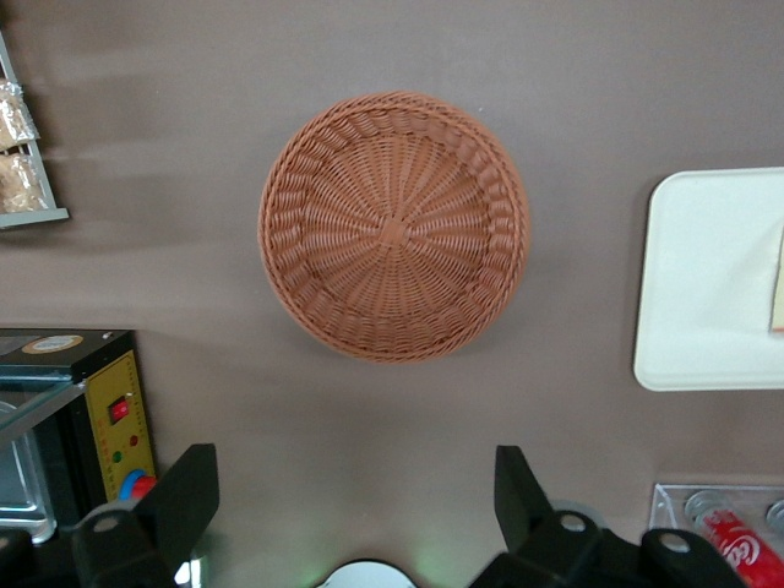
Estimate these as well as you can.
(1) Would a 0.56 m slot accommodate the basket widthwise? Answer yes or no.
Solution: yes
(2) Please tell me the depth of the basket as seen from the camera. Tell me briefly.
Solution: I'd estimate 0.547 m.
